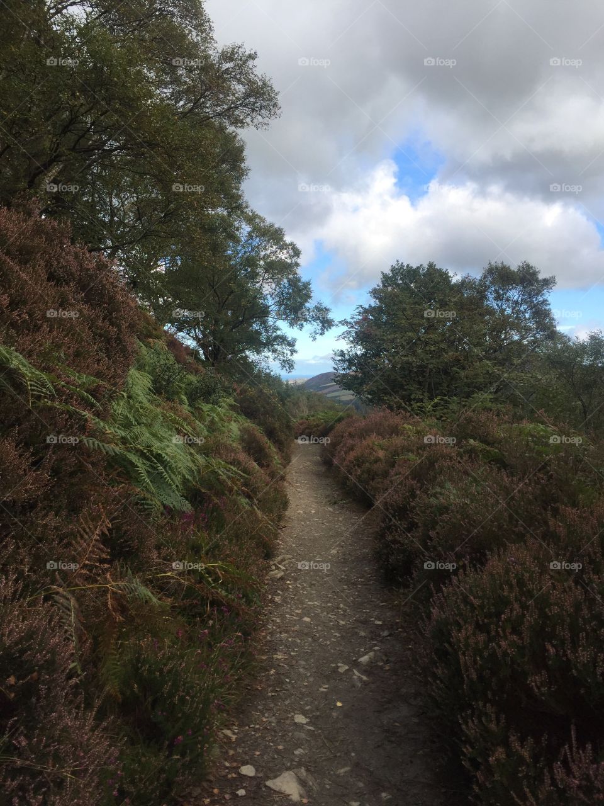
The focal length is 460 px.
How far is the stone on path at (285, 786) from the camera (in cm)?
279.5
